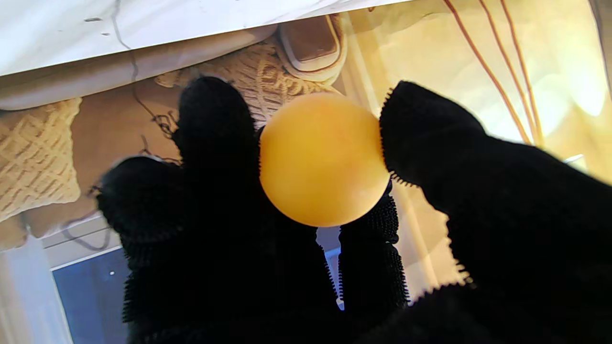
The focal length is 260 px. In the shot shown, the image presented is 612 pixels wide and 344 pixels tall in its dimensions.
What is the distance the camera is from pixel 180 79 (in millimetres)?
456

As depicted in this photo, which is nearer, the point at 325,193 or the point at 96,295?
the point at 325,193

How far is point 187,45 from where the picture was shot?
1.409 ft

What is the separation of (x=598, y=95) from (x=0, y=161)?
1.23 metres

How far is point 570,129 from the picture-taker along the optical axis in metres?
0.57

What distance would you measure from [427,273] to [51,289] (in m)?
0.65

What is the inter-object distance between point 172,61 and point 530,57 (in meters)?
0.74

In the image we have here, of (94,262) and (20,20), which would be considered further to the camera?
(94,262)

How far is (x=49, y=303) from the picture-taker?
0.42 metres

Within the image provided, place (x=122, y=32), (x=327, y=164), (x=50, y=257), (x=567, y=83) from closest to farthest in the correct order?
(x=327, y=164) < (x=122, y=32) < (x=50, y=257) < (x=567, y=83)

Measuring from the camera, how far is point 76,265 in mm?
427

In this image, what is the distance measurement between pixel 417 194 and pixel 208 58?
1.488ft

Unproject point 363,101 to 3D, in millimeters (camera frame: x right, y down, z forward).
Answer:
(112, -134, 494)

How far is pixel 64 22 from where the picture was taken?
27.0 centimetres

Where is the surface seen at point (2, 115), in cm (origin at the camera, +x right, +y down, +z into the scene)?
(-51.4, -9.5, 43.3)

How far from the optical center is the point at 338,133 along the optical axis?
0.294ft

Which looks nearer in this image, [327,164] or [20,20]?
[327,164]

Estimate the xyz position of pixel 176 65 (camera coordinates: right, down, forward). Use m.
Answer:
(-0.220, -0.183, 0.448)

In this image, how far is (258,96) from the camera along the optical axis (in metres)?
0.47

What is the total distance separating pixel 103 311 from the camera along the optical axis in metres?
0.43

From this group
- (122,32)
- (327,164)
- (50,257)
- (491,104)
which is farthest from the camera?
(491,104)

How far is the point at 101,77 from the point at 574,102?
3.162 feet

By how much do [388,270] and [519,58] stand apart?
0.69 metres
